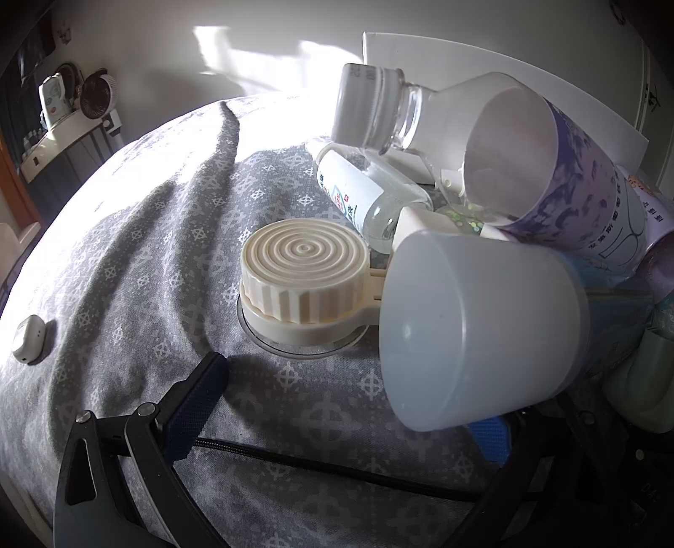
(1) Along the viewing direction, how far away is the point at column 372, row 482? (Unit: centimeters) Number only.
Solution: 8
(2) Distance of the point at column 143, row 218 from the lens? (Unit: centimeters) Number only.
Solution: 16
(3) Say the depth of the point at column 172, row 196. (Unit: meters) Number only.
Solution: 0.18
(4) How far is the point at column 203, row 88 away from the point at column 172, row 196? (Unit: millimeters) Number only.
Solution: 612
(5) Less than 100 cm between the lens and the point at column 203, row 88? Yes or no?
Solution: Yes
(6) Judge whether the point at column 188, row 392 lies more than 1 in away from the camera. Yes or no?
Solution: Yes
